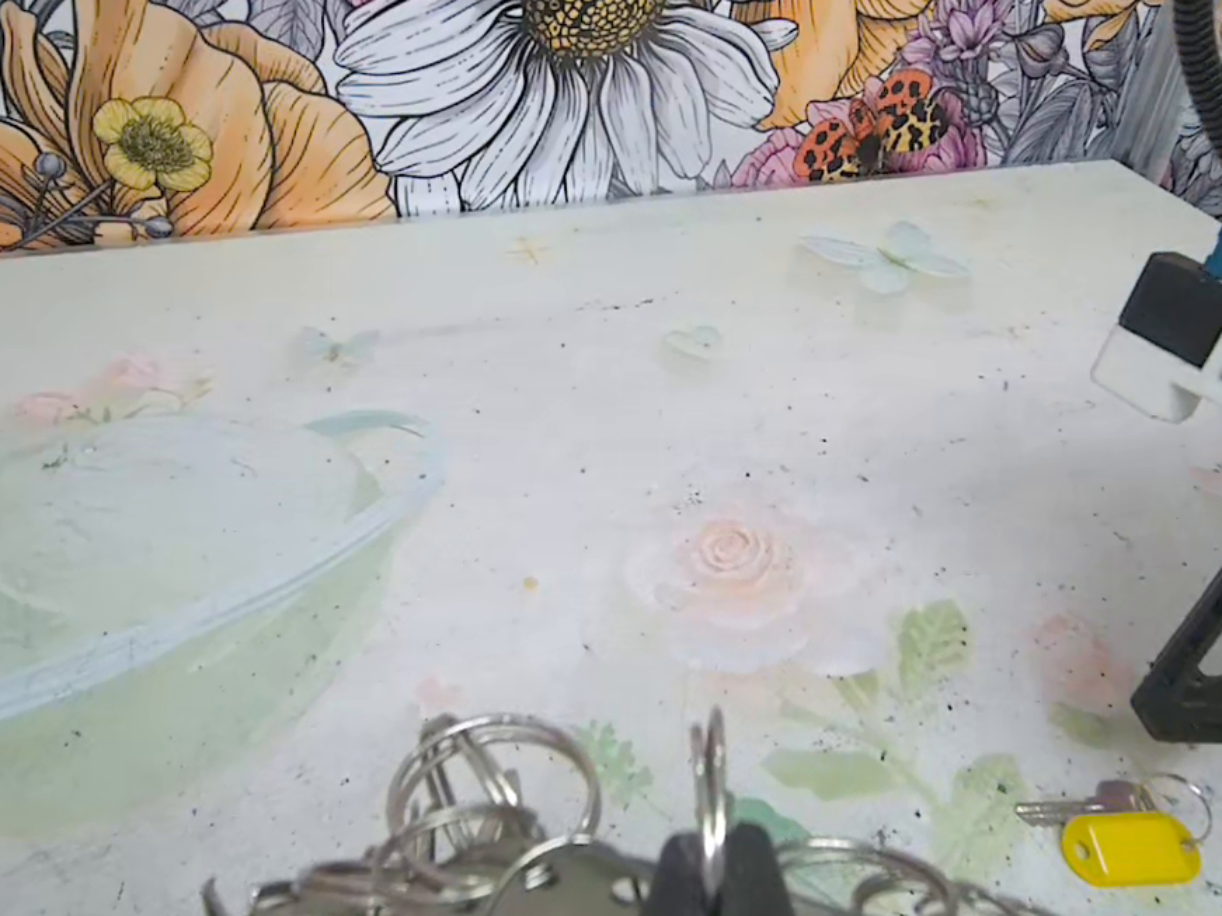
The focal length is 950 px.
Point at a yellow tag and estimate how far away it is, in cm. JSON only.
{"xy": [1123, 852], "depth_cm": 32.2}
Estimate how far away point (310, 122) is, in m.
0.60
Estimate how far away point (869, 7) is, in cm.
74.2
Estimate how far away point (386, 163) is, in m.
0.64
